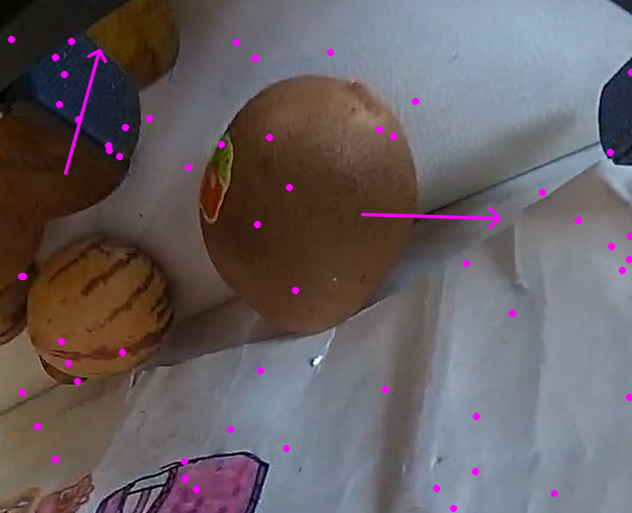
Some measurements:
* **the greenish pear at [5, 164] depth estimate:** 198 millimetres.
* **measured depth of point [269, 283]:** 172 millimetres.
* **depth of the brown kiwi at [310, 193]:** 161 millimetres.
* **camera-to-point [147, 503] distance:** 190 millimetres.
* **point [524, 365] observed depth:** 120 millimetres.
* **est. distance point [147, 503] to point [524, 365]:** 119 millimetres.
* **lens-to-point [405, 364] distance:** 145 millimetres.
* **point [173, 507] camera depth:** 179 millimetres.
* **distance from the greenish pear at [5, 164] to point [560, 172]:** 154 millimetres.
